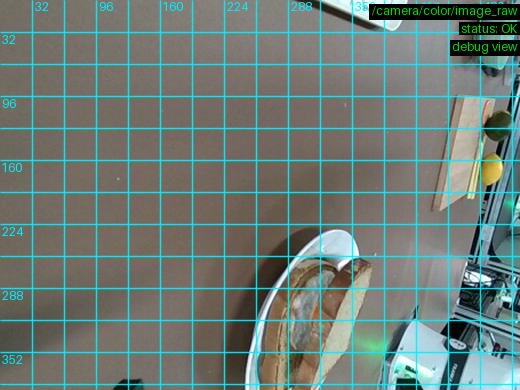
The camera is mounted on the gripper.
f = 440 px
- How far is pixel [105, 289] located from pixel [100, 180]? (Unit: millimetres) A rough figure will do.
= 72
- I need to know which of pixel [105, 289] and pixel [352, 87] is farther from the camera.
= pixel [352, 87]
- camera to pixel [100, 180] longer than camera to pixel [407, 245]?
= No.
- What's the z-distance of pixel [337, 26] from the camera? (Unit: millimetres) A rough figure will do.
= 430
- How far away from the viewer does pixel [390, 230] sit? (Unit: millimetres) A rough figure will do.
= 713
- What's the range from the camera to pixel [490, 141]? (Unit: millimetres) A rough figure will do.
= 1155
